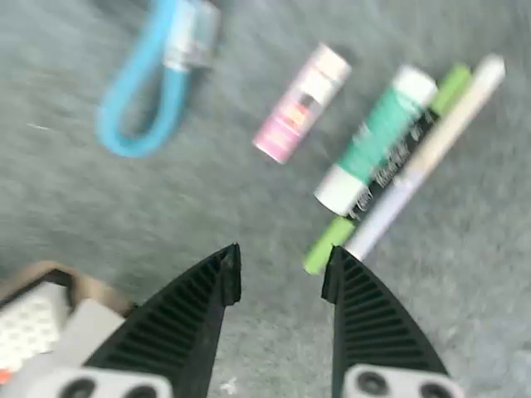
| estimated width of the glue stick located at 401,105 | 19 mm |
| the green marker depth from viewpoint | 197 mm |
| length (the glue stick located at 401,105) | 81 mm |
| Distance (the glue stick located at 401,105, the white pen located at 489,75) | 55 mm |
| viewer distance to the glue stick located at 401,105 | 186 mm |
